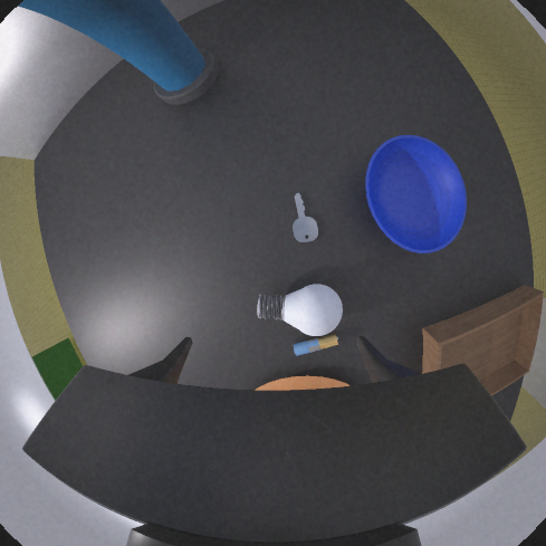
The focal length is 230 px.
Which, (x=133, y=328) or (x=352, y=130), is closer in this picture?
(x=352, y=130)

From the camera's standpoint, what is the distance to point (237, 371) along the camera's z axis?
279 millimetres

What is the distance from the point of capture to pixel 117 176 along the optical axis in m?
0.26

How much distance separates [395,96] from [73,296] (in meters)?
0.59

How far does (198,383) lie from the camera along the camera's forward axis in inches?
11.59

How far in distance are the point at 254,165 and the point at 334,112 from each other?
4.39 inches

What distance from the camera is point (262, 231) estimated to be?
24.2 cm

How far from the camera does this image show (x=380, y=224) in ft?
0.62

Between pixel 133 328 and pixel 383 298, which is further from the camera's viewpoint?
pixel 133 328

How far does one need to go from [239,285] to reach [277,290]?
0.04 m

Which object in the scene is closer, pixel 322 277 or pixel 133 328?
pixel 322 277

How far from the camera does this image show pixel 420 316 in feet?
0.76

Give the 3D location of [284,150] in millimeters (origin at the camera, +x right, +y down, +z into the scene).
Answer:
(12, -132, 222)

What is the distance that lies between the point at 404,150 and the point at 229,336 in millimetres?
292

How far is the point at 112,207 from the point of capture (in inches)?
10.41

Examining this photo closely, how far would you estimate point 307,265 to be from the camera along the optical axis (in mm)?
241

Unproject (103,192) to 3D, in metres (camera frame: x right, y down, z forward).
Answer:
(-0.254, -0.121, 0.263)
